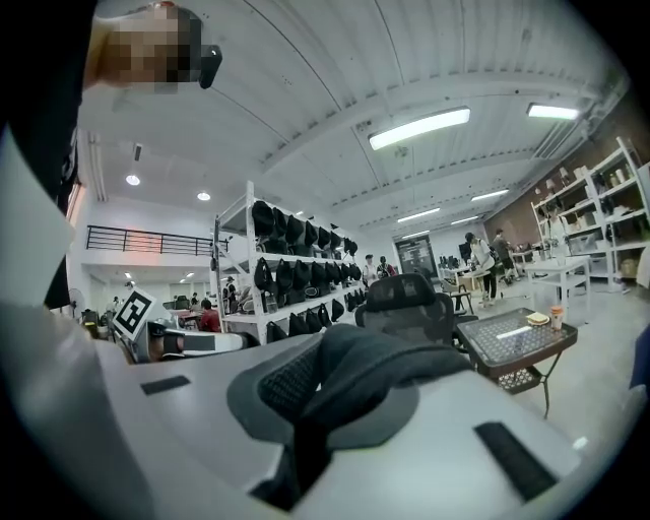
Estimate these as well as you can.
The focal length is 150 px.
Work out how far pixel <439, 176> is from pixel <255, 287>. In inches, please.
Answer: 142.4 in
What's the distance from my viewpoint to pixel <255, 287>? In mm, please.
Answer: 918 mm
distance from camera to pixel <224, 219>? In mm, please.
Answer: 1262 mm
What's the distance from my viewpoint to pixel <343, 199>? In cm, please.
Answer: 345.2 cm
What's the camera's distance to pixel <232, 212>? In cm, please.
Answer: 118.7 cm
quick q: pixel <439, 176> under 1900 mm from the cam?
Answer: No
